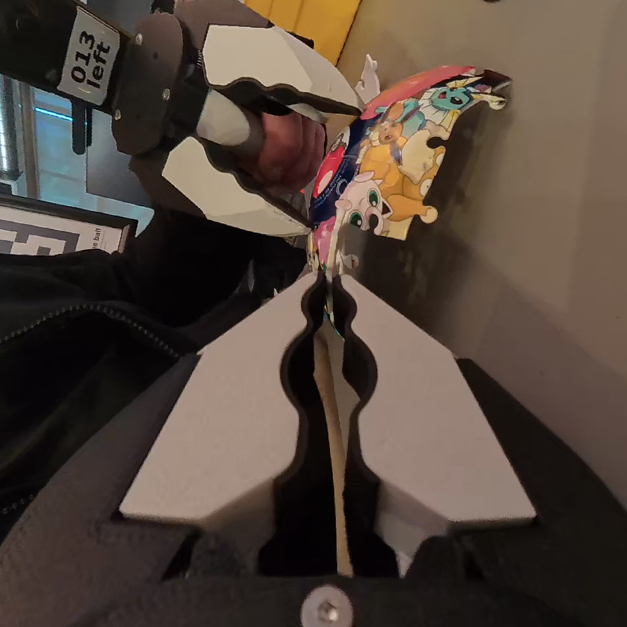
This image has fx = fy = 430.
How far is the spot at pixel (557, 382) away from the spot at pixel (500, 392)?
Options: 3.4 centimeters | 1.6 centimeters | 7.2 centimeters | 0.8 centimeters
3.4 centimeters
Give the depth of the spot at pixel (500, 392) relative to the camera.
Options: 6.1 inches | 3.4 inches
3.4 inches
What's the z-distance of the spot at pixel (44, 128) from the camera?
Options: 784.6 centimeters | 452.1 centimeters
452.1 centimeters
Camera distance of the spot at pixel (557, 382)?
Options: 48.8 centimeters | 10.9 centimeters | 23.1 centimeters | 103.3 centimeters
10.9 centimeters
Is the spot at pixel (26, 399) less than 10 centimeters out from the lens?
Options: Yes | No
No
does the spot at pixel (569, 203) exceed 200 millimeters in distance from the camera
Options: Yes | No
No
